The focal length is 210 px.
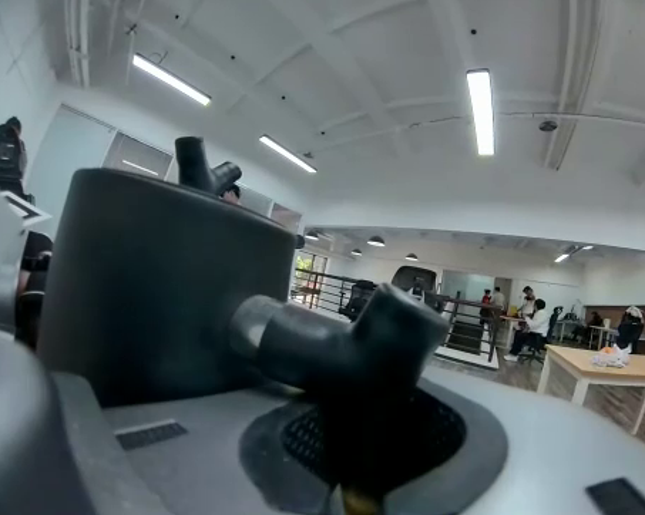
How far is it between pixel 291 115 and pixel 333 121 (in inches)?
35.31

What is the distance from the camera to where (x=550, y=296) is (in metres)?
3.827

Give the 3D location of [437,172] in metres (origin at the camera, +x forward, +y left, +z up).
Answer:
(3.728, -2.249, 1.745)

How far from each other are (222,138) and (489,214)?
5.576m

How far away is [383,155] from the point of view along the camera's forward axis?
4.425 m

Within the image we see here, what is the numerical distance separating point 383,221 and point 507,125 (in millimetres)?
2984

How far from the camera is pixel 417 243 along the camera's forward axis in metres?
5.441

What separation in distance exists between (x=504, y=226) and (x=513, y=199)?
538 mm

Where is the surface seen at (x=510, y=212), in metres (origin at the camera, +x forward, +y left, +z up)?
(2.724, -3.142, 0.795)

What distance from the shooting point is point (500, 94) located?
1.807 m

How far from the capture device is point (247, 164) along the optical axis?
4851 mm

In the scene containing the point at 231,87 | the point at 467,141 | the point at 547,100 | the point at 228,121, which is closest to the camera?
the point at 547,100

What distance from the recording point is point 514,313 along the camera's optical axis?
12.240 ft

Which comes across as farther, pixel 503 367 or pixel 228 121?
pixel 228 121

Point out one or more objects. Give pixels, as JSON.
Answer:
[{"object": "kettle", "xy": [154, 283]}]

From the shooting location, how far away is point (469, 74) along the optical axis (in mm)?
1233

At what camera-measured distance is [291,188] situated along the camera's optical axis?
227.73 inches

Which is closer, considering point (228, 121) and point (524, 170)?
point (524, 170)
